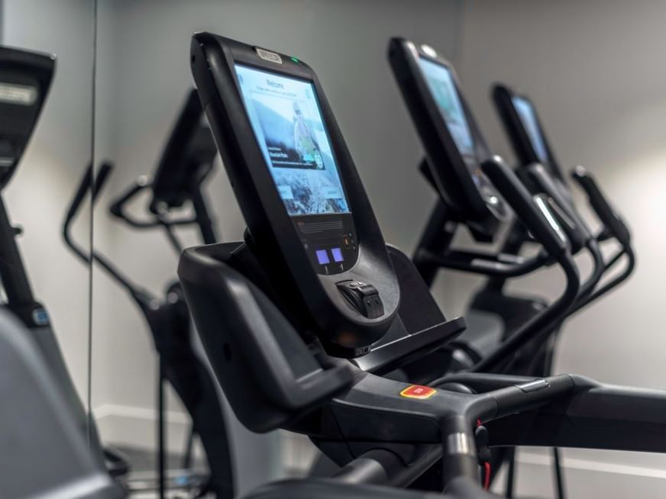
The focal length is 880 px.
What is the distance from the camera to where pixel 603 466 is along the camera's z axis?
3121 mm

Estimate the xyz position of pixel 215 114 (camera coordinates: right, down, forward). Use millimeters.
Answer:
(-150, -173, 1127)

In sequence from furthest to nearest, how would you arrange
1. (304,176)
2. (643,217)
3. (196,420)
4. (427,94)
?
(643,217) → (196,420) → (427,94) → (304,176)

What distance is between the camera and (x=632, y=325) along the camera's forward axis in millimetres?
3738

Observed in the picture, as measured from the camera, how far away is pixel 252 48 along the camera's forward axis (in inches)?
50.1

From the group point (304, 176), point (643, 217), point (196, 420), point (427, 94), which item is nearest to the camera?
point (304, 176)

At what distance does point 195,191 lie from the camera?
111 inches

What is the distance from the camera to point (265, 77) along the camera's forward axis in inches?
49.4

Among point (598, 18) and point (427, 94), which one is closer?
point (427, 94)

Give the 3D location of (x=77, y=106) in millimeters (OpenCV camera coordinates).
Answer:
(-481, -269, 1655)

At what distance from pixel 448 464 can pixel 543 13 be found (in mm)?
3407

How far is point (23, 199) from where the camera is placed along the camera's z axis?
1.55 metres

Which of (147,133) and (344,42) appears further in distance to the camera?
(147,133)

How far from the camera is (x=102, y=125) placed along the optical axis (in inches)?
151

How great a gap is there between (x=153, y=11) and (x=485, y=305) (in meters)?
1.85

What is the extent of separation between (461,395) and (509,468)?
1.53 meters

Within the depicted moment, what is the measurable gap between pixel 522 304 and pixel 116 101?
207cm

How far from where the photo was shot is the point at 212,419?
2.91 meters

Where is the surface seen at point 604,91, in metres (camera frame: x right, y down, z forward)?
(1.19, -0.69, 3.86)

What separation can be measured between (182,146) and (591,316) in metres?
2.02

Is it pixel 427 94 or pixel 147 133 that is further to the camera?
pixel 147 133

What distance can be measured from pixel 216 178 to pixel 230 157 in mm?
2913

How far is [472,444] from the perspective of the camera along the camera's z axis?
1.00 metres
